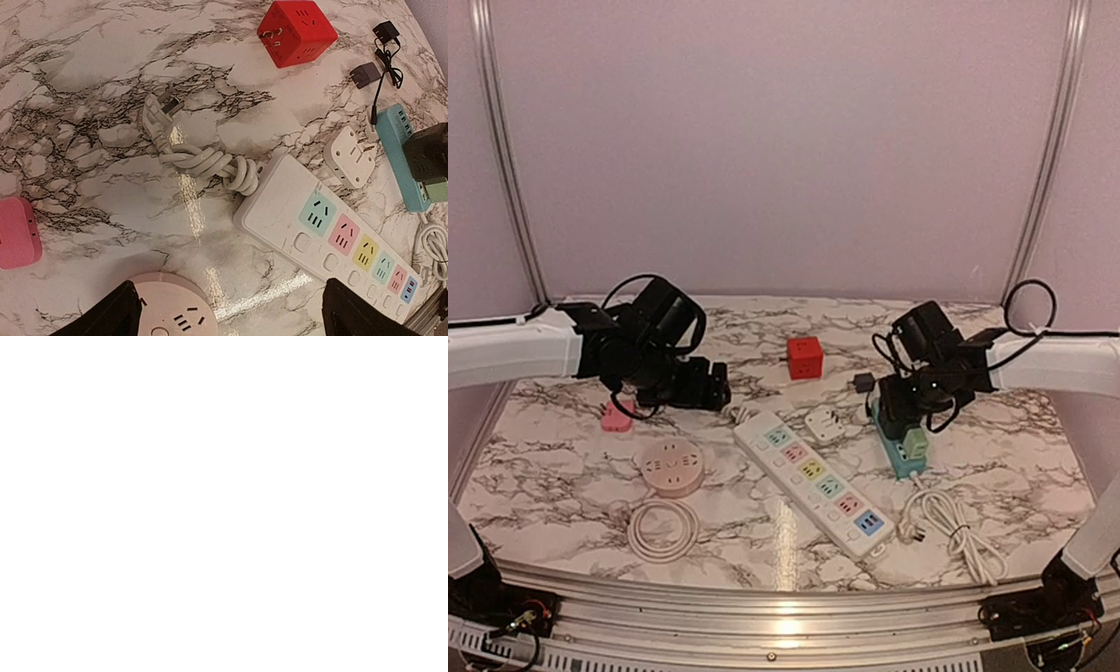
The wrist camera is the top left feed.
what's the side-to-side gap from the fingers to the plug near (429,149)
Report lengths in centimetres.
right: 23.6
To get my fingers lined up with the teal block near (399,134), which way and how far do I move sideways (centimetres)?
right: 22.8
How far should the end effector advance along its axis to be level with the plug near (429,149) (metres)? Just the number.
0.140
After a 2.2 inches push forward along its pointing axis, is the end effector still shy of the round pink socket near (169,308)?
Nope
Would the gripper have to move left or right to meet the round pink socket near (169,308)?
left
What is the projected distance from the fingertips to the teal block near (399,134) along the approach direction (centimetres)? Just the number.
19.5
